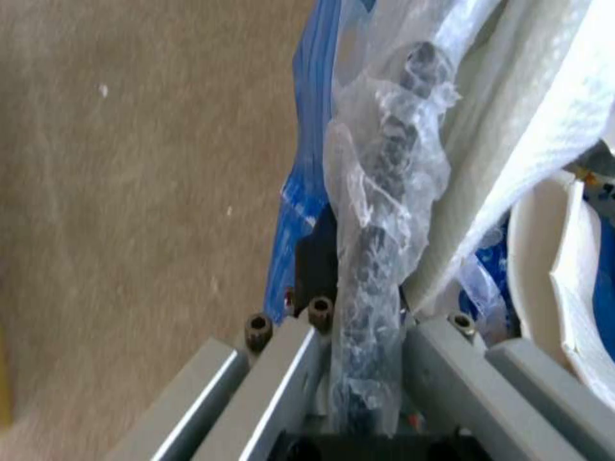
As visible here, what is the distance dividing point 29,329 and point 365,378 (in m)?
0.470

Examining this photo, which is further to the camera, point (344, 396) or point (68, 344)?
point (68, 344)

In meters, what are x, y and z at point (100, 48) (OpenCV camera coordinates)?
(-0.317, -0.211, 0.476)

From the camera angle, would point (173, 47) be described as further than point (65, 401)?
Yes

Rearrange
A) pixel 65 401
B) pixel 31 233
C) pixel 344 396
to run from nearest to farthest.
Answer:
pixel 344 396
pixel 65 401
pixel 31 233

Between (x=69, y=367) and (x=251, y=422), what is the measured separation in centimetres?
42.7

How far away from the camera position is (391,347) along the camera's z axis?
95mm

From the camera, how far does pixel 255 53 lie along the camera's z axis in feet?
1.606

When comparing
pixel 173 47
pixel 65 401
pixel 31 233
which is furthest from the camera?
pixel 173 47

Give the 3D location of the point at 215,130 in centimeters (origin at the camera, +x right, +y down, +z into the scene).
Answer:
(-13.3, -11.1, 45.7)

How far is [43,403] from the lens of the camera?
14.54 inches

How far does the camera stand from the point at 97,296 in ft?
1.308

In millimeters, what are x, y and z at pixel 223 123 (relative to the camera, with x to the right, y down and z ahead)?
(-121, -119, 460)

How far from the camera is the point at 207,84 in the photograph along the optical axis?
47.3 centimetres

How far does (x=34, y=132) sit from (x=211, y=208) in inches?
10.66

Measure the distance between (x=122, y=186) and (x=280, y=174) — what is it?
22.1 centimetres

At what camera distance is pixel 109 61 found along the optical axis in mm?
472

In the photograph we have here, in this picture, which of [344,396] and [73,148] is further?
[73,148]

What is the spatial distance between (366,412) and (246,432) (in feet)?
0.135

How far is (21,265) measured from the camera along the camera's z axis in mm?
403

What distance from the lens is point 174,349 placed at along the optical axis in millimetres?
390

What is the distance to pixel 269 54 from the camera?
1.610 feet

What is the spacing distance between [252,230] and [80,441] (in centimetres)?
27.6
